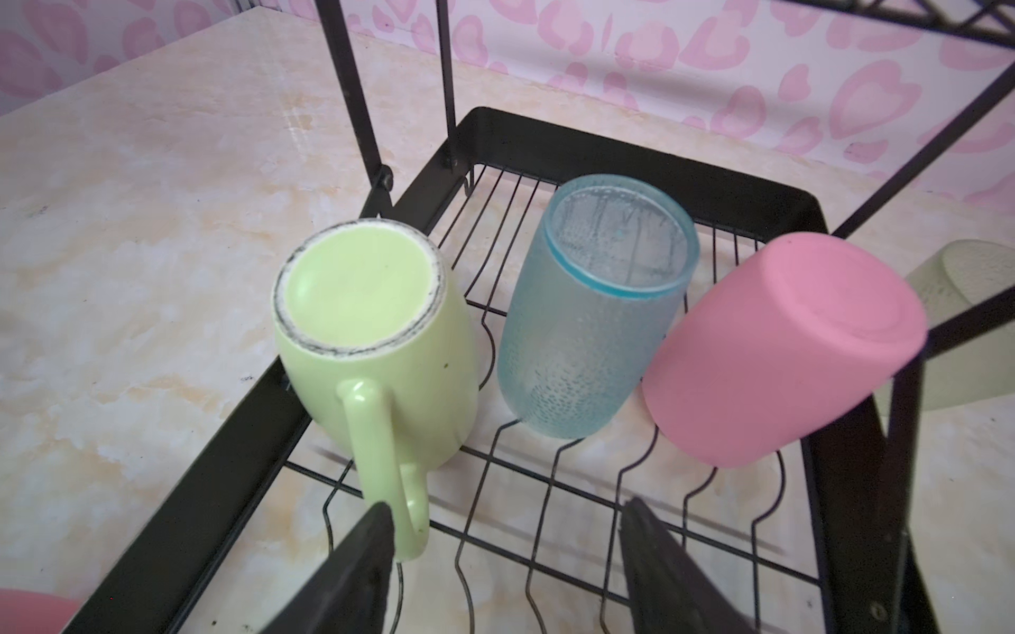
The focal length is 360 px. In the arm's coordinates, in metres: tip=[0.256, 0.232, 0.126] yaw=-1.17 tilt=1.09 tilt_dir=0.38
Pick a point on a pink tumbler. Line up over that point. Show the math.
Pink tumbler: at (805, 328)
Going straight down, the gripper lands at: (491, 557)
Gap right in the image: about 0.109 m
Gap up in the image: about 0.058 m
Image right, in the arm's axes = (cos(yaw), sin(yaw)) = (cos(-1.17), sin(-1.17)) = (0.390, -0.921)
Image up, in the arm's axes = (-sin(yaw), cos(yaw)) = (0.921, 0.390)
Move = gap right * image right + gap up * image up = 0.109 * (0.390, -0.921) + 0.058 * (0.921, 0.390) = (0.096, -0.078) m
Goal = tip + move = (0.256, 0.232) + (0.096, -0.078) = (0.352, 0.154) m
Length of the move = sqrt(0.096^2 + (-0.078)^2) = 0.124 m
Lined up to begin with (within 0.02 m)? 0.124 >= 0.02, so no
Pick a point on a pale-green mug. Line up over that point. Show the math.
Pale-green mug: at (375, 342)
Going straight down, the gripper lands at: (491, 557)
Gap right in the image: about -0.040 m
Gap up in the image: about 0.046 m
Image right, in the arm's axes = (cos(yaw), sin(yaw)) = (cos(-1.17), sin(-1.17)) = (0.390, -0.921)
Image up, in the arm's axes = (-sin(yaw), cos(yaw)) = (0.921, 0.390)
Move = gap right * image right + gap up * image up = -0.040 * (0.390, -0.921) + 0.046 * (0.921, 0.390) = (0.027, 0.055) m
Goal = tip + move = (0.256, 0.232) + (0.027, 0.055) = (0.283, 0.287) m
Length of the move = sqrt(0.027^2 + 0.055^2) = 0.061 m
Lined up to begin with (within 0.02 m)? 0.061 >= 0.02, so no
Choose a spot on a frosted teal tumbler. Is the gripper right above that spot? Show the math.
Frosted teal tumbler: at (611, 260)
Going straight down, the gripper lands at: (491, 557)
Gap right in the image: about 0.038 m
Gap up in the image: about 0.073 m
Image right, in the arm's axes = (cos(yaw), sin(yaw)) = (cos(-1.17), sin(-1.17)) = (0.390, -0.921)
Image up, in the arm's axes = (-sin(yaw), cos(yaw)) = (0.921, 0.390)
Move = gap right * image right + gap up * image up = 0.038 * (0.390, -0.921) + 0.073 * (0.921, 0.390) = (0.082, -0.007) m
Goal = tip + move = (0.256, 0.232) + (0.082, -0.007) = (0.338, 0.225) m
Length of the move = sqrt(0.082^2 + (-0.007)^2) = 0.082 m
Lined up (within 0.02 m)? 0.082 >= 0.02, so no
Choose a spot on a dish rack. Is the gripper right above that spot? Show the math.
Dish rack: at (858, 463)
Going straight down, the gripper lands at: (491, 557)
Gap right in the image: about 0.178 m
Gap up in the image: about 0.033 m
Image right, in the arm's axes = (cos(yaw), sin(yaw)) = (cos(-1.17), sin(-1.17)) = (0.390, -0.921)
Image up, in the arm's axes = (-sin(yaw), cos(yaw)) = (0.921, 0.390)
Move = gap right * image right + gap up * image up = 0.178 * (0.390, -0.921) + 0.033 * (0.921, 0.390) = (0.100, -0.151) m
Goal = tip + move = (0.256, 0.232) + (0.100, -0.151) = (0.356, 0.081) m
Length of the move = sqrt(0.100^2 + (-0.151)^2) = 0.181 m
Lined up (within 0.02 m)? 0.181 >= 0.02, so no
